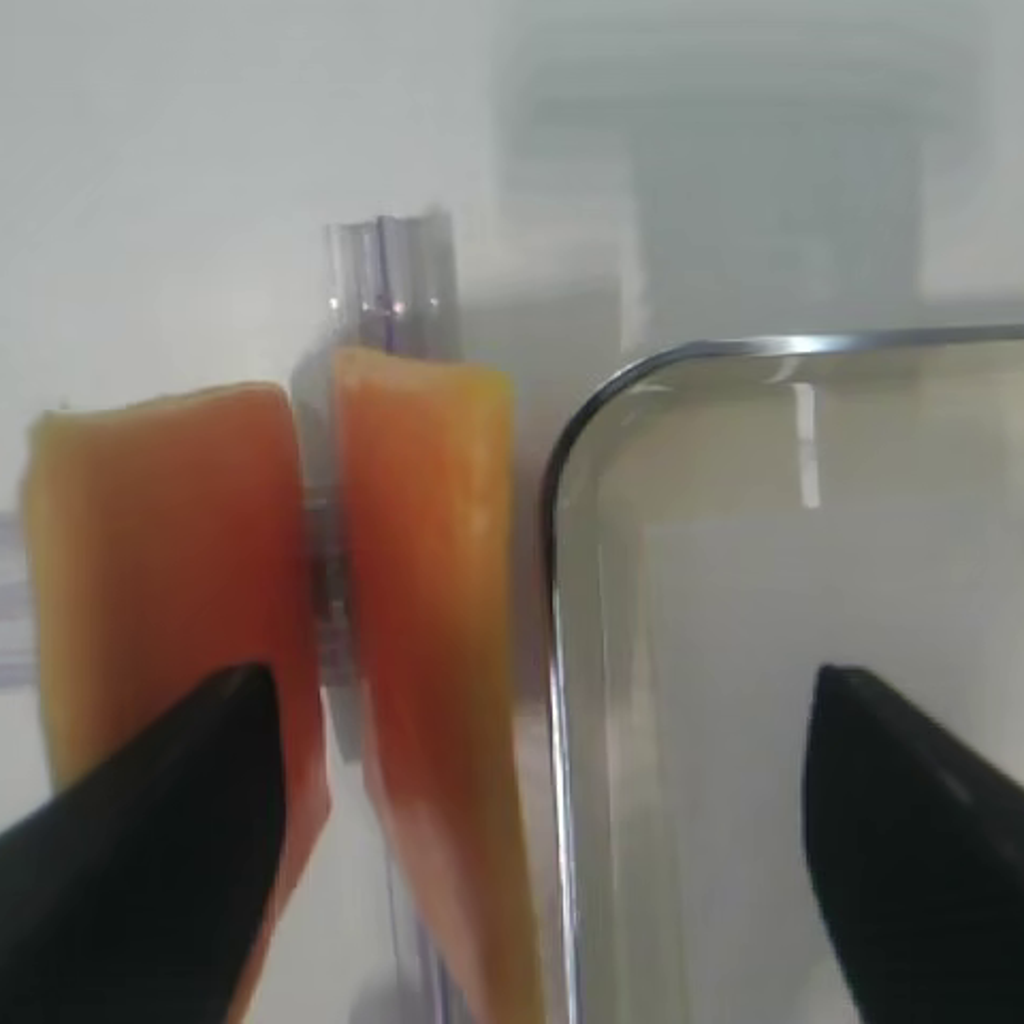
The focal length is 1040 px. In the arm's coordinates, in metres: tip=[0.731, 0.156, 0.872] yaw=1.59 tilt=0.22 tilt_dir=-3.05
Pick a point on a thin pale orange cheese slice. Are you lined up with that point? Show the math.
Thin pale orange cheese slice: pixel (163, 506)
Where the gripper would land: (545, 550)
Gap right in the image ≈ -0.046 m
Gap up in the image ≈ 0.022 m
Image right, in the arm's axes = (cos(yaw), sin(yaw)) = (cos(1.59), sin(1.59)) = (-0.019, 1.000)
Image up, in the arm's axes = (-sin(yaw), cos(yaw)) = (-1.000, -0.019)
Move = gap right × image right + gap up × image up = -0.046 × (-0.019, 1.000) + 0.022 × (-1.000, -0.019) = (-0.021, -0.046) m
Target = tip + move = (0.731, 0.156) + (-0.021, -0.046) = (0.710, 0.110) m
Distance to move = √((-0.021)² + (-0.046)²) = 0.051 m
Lined up (within 0.02 m)? 0.051 ≥ 0.02, so no
